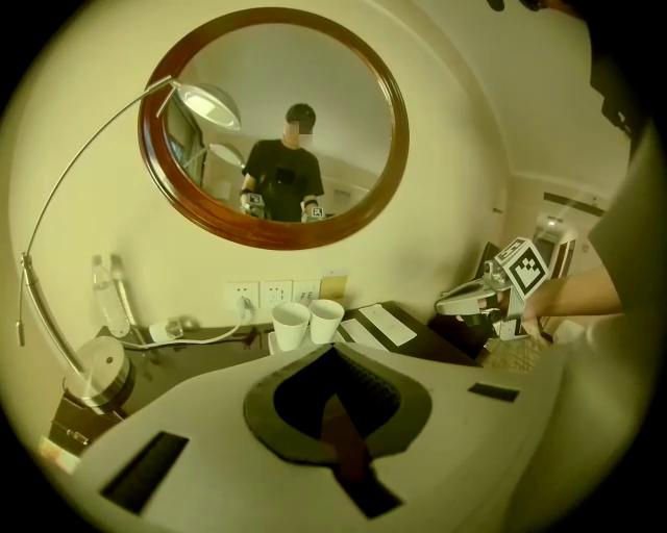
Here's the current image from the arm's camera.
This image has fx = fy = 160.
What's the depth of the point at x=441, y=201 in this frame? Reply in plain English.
Around 69.0 centimeters.
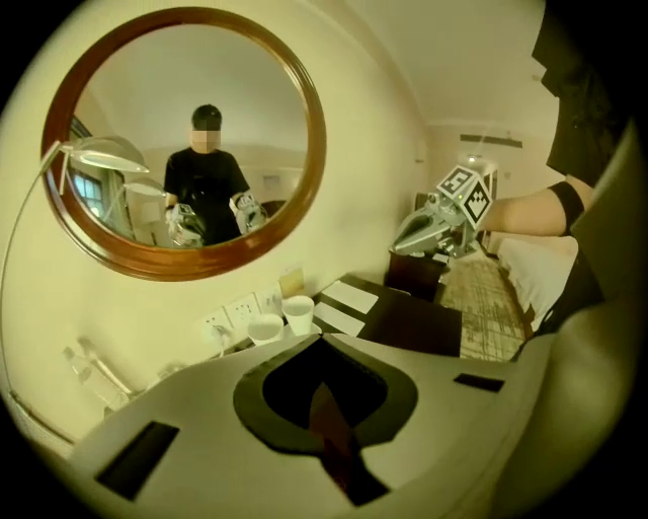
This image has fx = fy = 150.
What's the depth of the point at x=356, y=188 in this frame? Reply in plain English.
Around 72.3 centimeters.
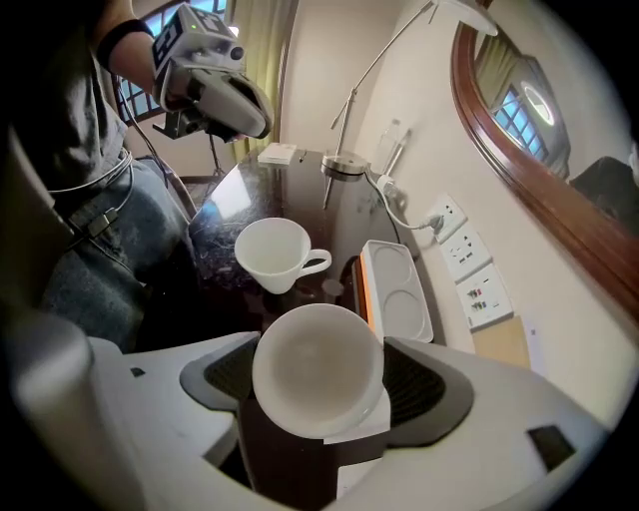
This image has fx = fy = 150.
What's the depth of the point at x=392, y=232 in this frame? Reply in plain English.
Around 37.2 centimeters.
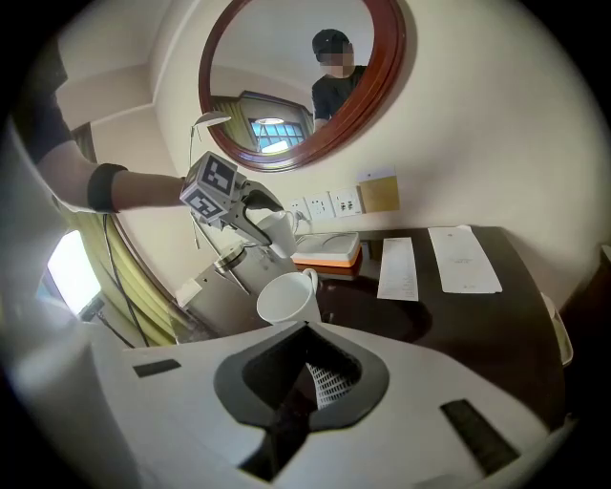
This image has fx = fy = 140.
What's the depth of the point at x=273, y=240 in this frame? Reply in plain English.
Around 29.6 centimeters.
